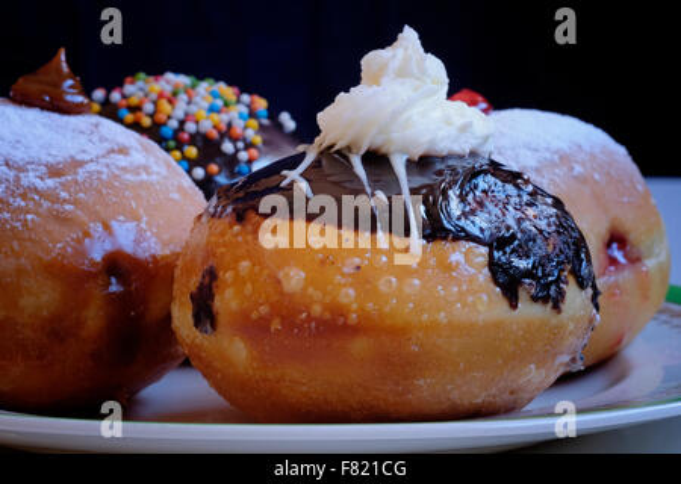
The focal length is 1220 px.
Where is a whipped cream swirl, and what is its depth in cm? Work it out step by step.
Pixel: (403, 108)
Endpoints: (318, 114), (488, 118)
Apparent span = sqrt((488 - 318)**2 + (118 - 114)**2) = 170 px
Real span ~ 3.5 cm
Distance = focal length * real span / apparent span = 1220 * 3.5 / 170 = 25.1 cm
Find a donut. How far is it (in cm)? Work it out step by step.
Pixel: (388, 266)
Endpoints: (173, 309), (581, 227)
Apparent span = sqrt((581 - 173)**2 + (309 - 227)**2) = 416 px
Real span ~ 8.1 cm
Distance = focal length * real span / apparent span = 1220 * 8.1 / 416 = 23.8 cm
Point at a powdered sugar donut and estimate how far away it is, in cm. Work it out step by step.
Pixel: (597, 212)
Endpoints: (542, 112), (648, 318)
Apparent span = sqrt((648 - 542)**2 + (318 - 112)**2) = 232 px
Real span ~ 5.9 cm
Distance = focal length * real span / apparent span = 1220 * 5.9 / 232 = 31.0 cm
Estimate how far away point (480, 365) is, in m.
0.234
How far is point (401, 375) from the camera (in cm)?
23.2
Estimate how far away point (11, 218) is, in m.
0.256
